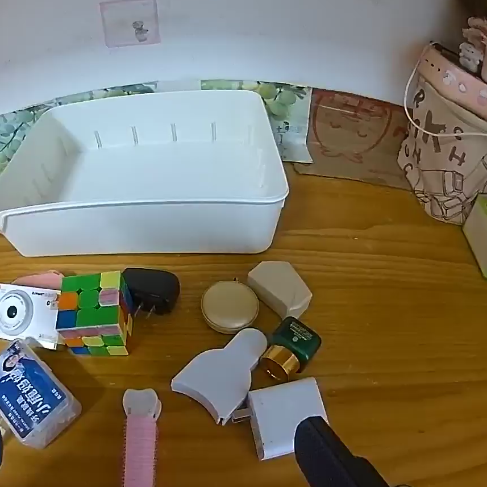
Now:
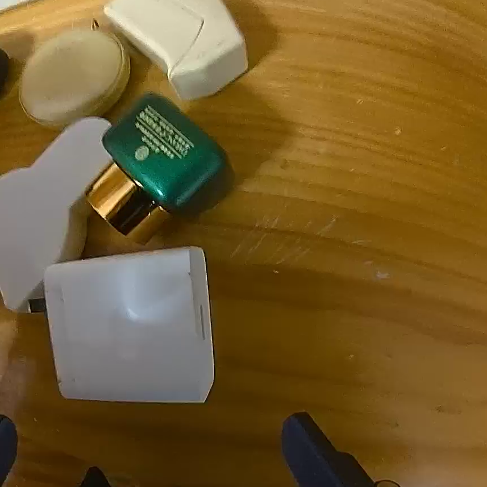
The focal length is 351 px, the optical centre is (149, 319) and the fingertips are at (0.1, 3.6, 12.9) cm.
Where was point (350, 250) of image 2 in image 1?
[362, 376]
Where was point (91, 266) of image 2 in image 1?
[275, 388]
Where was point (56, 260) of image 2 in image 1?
[250, 389]
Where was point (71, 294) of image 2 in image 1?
[267, 401]
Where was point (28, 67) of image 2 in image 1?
[205, 296]
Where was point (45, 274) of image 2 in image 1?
[249, 395]
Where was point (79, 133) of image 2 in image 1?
[247, 335]
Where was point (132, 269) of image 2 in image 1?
[294, 387]
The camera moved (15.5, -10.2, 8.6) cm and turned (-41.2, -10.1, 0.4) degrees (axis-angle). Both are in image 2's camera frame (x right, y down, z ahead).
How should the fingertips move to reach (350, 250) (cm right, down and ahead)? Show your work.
Match in image 1: (362, 376)
Lens distortion: too large to triangulate
Estimated depth ≈ 11.4 cm
Right of the camera ≈ 7.5 cm
Down from the camera ≈ -2.6 cm
Offset = (right, down, depth) - fingertips = (7.5, -2.6, 11.4) - (0.1, 3.6, 12.9) = (7.4, -6.2, -1.5) cm
Between the fingers? no
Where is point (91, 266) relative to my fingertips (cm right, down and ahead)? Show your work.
Match in image 1: (275, 388)
Lens distortion: small
Corrected for the turn = (275, 388) rotated by (41.2, 10.1, -0.4) degrees = (377, 107)
Disparity in x = 377 - 91 = 286 px
Pixels from centre = 377 - 149 = 228 px
Depth = (focal length × move right - pixels from centre × move ahead) / disparity = (351 × 15.5 - 228 × 8.6) / 286 = (5440.5 - 1960.8) / 286 = 3479.7 / 286 = 12.2 cm
Right of the camera = (x - centre x) × depth / focal length = (91 - 149) × 12.2 / 351 = -2.0 cm
Down from the camera = (y - centre y) × depth / focal length = (266 - 319) × 12.2 / 351 = -1.8 cm
Offset = (right, down, depth) - fingertips = (-2.0, -1.8, 12.2) - (0.1, 3.6, 12.9) = (-2.1, -5.4, -0.7) cm
Between the fingers? no
